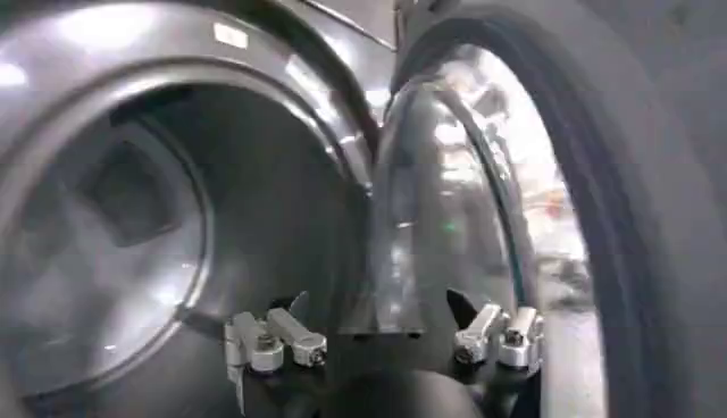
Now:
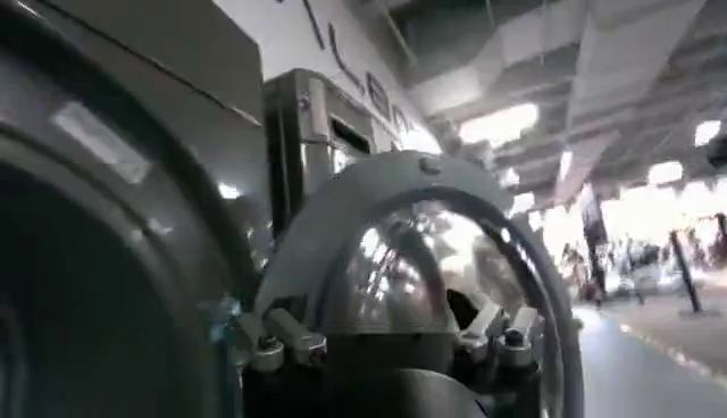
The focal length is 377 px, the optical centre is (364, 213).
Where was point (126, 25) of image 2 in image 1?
out of view
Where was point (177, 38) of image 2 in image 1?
out of view
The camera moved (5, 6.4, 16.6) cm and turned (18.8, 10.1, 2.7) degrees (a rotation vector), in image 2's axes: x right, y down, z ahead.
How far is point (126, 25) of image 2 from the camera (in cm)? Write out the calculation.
Same point in image 1: out of view, so can't triangulate
Depth: about 31.4 cm
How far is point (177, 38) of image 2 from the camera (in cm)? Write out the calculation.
Same point in image 1: out of view, so can't triangulate
Depth: about 36.0 cm
